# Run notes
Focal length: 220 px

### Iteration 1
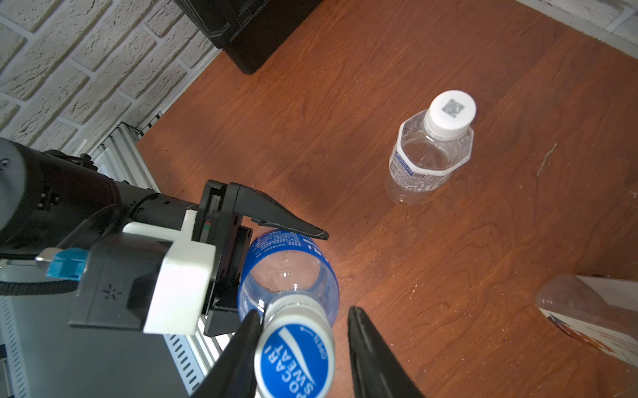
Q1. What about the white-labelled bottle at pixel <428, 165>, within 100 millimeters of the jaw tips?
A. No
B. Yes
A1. A.


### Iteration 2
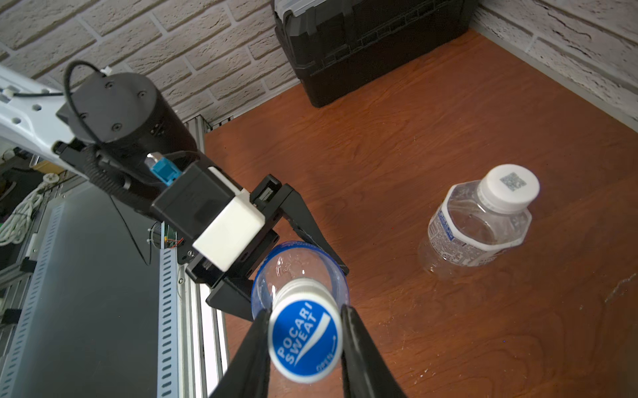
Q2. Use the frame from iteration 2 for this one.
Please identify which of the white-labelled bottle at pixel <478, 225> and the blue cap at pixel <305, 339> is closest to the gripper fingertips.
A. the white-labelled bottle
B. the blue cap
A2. B.

